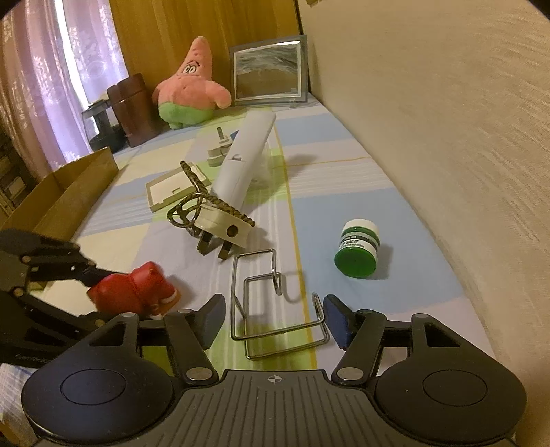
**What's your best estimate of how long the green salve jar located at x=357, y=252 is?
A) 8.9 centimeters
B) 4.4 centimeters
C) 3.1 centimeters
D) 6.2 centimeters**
B

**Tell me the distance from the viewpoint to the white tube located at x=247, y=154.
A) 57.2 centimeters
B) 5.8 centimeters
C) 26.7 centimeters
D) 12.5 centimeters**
C

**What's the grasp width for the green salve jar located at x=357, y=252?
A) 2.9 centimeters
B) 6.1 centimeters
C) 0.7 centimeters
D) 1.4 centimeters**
A

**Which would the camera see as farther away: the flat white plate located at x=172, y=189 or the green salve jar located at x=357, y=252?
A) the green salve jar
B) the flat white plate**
B

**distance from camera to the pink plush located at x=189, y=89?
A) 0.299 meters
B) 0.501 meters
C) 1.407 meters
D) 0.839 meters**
B

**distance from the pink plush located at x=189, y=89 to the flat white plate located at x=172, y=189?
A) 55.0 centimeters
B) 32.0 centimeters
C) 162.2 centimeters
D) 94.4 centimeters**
B

